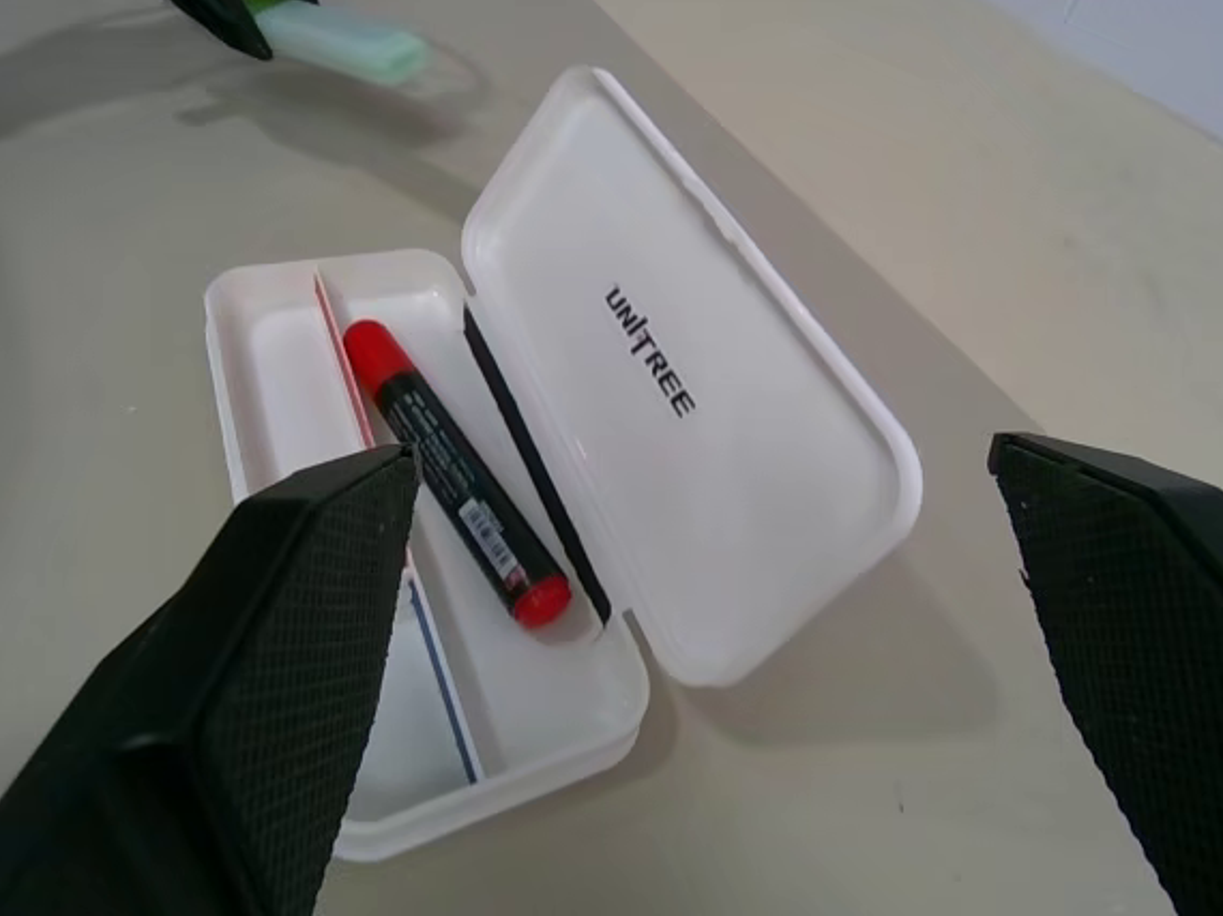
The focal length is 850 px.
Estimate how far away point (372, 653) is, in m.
0.085
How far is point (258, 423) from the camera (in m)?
0.274
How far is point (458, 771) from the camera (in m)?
0.211
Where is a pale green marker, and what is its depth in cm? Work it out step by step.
Position in the image: (316, 35)
Edge pixels: (254, 16), (423, 66)
Apparent size = √((423 - 254)² + (66 - 16)²) = 176 px
True size ≈ 7.4 cm
Depth = focal length · true size / apparent size = 850 · 7.4 / 176 = 35.7 cm
